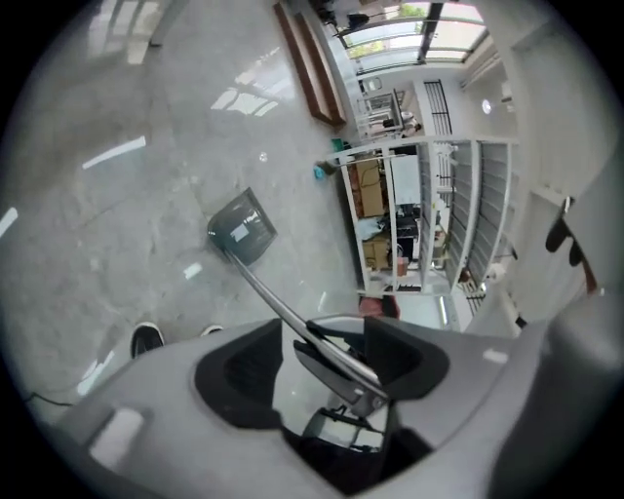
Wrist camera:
The estimated depth of the surface at (x=301, y=139) from the camera is 954 mm.
The surface at (x=359, y=152) is at a depth of 1191 mm.
From where the picture was taken, the surface at (x=288, y=250) is about 838 mm away.
The estimated distance from the surface at (x=329, y=215) to the surface at (x=262, y=165) is 802 mm.
In this image, the depth of the surface at (x=443, y=310) is roughly 4255 mm.
The surface at (x=443, y=310) and the surface at (x=379, y=274) are 4413 mm apart.
The distance from the surface at (x=288, y=250) to the surface at (x=301, y=139) is 844 mm.
